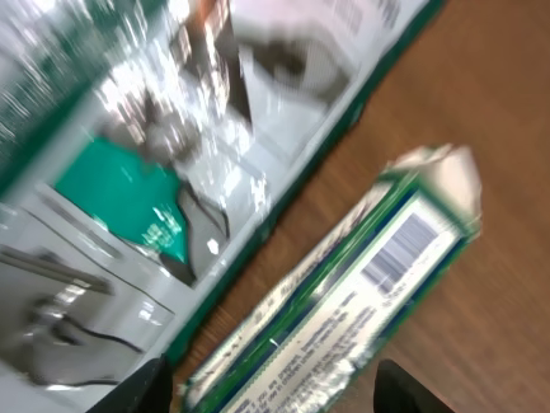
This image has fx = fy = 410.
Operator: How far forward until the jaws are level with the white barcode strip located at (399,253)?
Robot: Roughly 24 millimeters
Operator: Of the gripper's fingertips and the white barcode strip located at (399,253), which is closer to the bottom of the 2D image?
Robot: The gripper's fingertips
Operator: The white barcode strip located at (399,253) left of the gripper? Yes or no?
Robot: No
